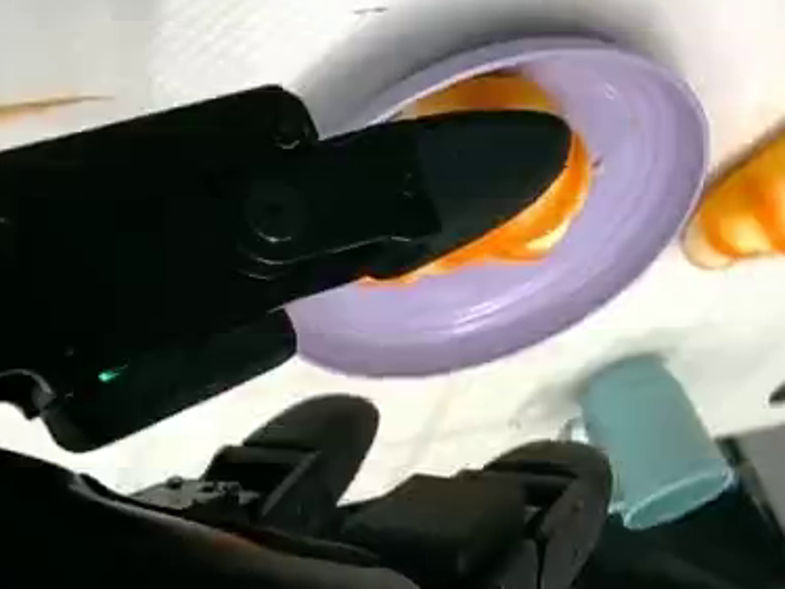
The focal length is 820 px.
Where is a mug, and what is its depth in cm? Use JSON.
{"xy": [649, 441], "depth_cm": 52.9}
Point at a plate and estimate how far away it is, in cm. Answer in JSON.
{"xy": [626, 189], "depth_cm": 37.7}
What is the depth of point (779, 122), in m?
0.384
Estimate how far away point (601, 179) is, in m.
0.367
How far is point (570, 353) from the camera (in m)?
0.514
